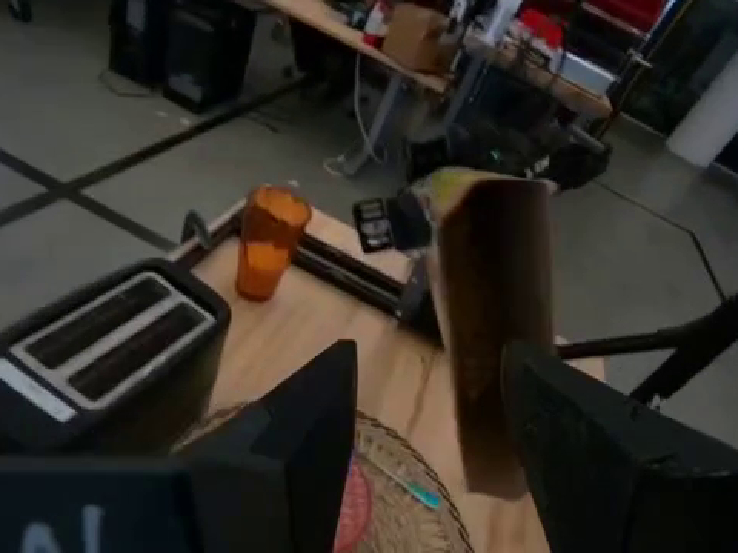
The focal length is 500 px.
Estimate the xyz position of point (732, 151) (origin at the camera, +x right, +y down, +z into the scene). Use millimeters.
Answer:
(4256, -1468, 5588)

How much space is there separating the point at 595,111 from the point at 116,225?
87.34 inches

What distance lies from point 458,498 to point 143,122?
267.4 cm

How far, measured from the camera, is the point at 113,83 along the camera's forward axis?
2.866 meters

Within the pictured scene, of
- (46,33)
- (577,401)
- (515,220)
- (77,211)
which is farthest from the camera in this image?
(46,33)

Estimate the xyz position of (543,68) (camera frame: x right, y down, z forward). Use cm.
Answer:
(86.8, -103.6, 243.3)

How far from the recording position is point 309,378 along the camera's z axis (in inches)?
3.34

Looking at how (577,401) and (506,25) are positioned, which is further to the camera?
(506,25)

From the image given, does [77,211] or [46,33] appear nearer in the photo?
[77,211]

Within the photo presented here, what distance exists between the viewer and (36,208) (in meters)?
1.953

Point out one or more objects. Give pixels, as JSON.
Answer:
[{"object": "box", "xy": [497, 338]}]

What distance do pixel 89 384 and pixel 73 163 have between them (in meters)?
2.187

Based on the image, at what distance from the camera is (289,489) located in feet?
0.191

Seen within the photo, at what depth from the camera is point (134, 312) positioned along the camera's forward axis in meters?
0.478

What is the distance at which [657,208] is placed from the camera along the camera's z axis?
473.4 cm

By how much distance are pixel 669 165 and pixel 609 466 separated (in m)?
6.813

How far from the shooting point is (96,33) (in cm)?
323.9

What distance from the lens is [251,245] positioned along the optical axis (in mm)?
710
